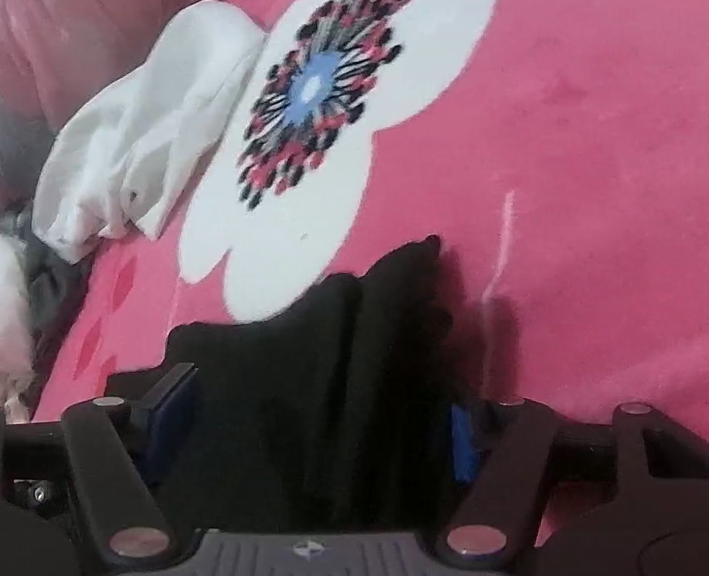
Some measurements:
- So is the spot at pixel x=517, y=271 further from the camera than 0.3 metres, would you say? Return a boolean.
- False
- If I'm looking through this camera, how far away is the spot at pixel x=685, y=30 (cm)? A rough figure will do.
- 13 centimetres
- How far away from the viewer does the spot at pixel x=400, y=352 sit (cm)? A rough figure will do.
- 14 centimetres
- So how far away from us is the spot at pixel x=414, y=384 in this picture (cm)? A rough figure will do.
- 14 centimetres
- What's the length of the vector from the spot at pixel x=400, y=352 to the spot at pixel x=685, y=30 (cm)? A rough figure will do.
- 12 centimetres
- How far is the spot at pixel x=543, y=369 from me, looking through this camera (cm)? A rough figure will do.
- 13 centimetres
